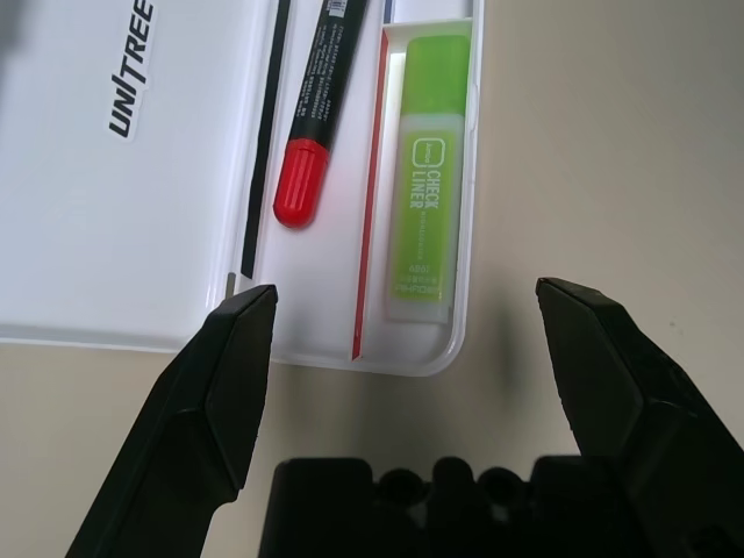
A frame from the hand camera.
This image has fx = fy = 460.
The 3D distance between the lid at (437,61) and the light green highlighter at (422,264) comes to 0.080 meters.
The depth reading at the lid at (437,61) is 0.175 meters.
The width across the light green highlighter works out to 0.024 meters.
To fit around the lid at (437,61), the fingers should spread 0.024 meters.
